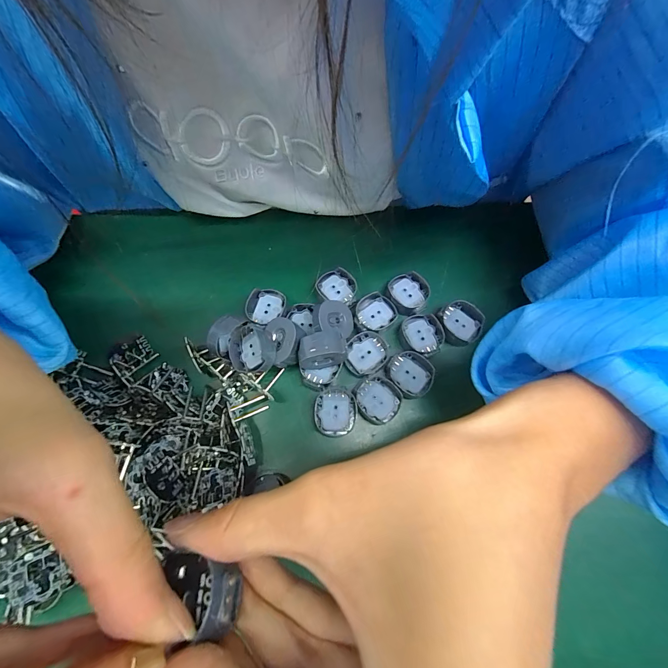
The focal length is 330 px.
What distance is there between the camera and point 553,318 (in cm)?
11.7

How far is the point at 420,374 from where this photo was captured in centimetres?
20.4

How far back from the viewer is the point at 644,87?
12.0 cm

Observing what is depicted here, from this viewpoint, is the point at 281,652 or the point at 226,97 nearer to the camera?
the point at 281,652

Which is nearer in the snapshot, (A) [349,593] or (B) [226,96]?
(A) [349,593]

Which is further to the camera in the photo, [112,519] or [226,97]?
[226,97]

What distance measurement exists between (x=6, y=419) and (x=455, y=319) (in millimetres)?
211

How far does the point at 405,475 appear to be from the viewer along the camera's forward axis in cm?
8.5

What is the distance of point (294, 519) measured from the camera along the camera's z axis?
88mm

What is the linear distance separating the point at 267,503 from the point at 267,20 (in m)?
0.160

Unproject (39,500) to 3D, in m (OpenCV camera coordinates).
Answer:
(-0.072, 0.041, 0.081)

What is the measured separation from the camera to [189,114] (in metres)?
0.172

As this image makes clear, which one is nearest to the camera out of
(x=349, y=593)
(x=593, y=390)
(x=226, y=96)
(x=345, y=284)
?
(x=349, y=593)

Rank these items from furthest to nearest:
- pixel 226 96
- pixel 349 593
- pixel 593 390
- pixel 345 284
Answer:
pixel 345 284, pixel 226 96, pixel 593 390, pixel 349 593

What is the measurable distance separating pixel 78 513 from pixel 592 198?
231mm

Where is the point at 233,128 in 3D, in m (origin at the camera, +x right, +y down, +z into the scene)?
(-0.056, -0.114, 0.183)

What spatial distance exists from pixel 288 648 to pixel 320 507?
4.1cm

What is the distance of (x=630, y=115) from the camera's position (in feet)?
0.424

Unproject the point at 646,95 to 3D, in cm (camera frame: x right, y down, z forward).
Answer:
(11.5, -8.8, 12.2)

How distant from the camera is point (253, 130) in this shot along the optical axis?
0.597 ft

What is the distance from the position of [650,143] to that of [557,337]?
0.091 meters

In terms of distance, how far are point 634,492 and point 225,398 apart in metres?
0.191

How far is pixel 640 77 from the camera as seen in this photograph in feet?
0.391
